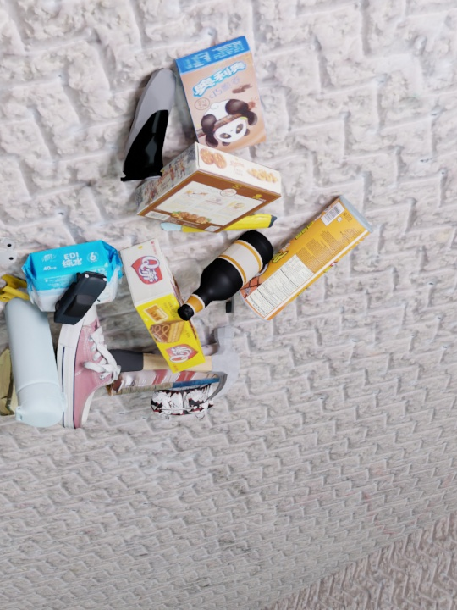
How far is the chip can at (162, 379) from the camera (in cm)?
142.3
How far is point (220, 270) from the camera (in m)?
1.134
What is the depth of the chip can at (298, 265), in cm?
120.7
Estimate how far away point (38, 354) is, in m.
1.139
